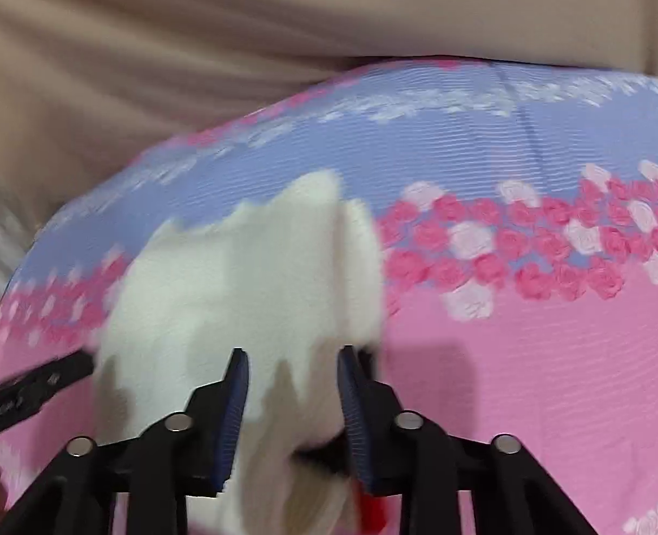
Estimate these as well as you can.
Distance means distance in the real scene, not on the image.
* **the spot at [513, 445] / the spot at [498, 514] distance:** 2.0 cm
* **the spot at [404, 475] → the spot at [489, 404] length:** 15.4 cm
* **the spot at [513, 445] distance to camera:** 6.9 cm
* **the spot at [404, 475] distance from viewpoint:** 6.5 cm
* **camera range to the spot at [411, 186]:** 30.4 cm
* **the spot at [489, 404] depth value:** 18.6 cm
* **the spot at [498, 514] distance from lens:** 5.3 cm
